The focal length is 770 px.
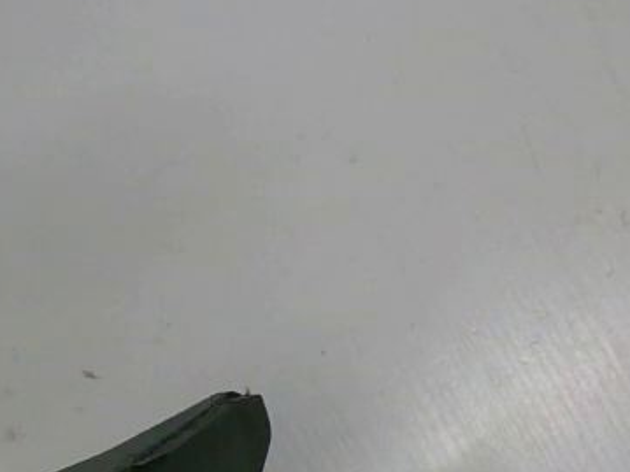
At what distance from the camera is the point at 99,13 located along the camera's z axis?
311 millimetres

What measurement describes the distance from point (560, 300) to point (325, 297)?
8.8 cm

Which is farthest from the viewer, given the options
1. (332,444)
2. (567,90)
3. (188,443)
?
(567,90)

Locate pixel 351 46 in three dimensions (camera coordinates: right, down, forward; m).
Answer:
(0.016, -0.072, 0.304)

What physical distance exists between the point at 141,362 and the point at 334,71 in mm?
128

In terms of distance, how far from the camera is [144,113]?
301 millimetres

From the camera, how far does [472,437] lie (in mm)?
269

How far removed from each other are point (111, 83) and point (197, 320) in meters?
0.092

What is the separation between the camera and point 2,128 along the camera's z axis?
0.991 feet

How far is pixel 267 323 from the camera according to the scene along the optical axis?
0.281 m

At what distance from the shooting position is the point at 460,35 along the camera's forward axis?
0.303 metres

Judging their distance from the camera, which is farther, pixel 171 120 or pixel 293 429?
pixel 171 120

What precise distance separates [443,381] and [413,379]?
0.036ft

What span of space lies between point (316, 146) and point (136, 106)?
0.215 ft

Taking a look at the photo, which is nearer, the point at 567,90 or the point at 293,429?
the point at 293,429

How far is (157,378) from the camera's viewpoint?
10.99 inches

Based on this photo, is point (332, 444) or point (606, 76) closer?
point (332, 444)

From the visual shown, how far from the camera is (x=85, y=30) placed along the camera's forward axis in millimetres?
309

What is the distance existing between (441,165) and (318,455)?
0.382 ft

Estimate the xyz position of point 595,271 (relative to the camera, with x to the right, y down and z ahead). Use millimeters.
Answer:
(108, 13, 280)

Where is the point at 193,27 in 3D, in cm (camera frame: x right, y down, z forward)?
(-4.2, -7.7, 30.8)

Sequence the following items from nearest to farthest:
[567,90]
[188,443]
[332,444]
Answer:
[188,443] → [332,444] → [567,90]

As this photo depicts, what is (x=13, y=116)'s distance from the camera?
0.994ft
